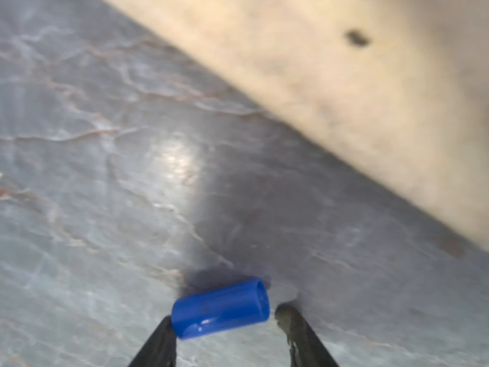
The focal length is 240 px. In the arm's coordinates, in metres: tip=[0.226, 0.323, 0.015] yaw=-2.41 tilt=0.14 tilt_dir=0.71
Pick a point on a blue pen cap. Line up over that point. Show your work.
Blue pen cap: at (220, 307)
Spot straight below the gripper: (232, 317)
Gap right in the picture ≈ -0.002 m
Gap up in the picture ≈ 0.017 m
Picture right, in the arm's axes = (cos(yaw), sin(yaw)) = (cos(-2.41), sin(-2.41)) = (-0.744, -0.668)
Picture up, in the arm's axes = (-sin(yaw), cos(yaw)) = (0.668, -0.744)
Move = gap right × picture right + gap up × picture up = -0.002 × (-0.744, -0.668) + 0.017 × (0.668, -0.744) = (0.013, -0.011) m
Target = tip + move = (0.226, 0.323) + (0.013, -0.011) = (0.239, 0.312) m
Distance to move = √(0.013² + (-0.011)²) = 0.017 m
Lined up to begin with (within 0.02 m)? 0.017 < 0.02, so yes
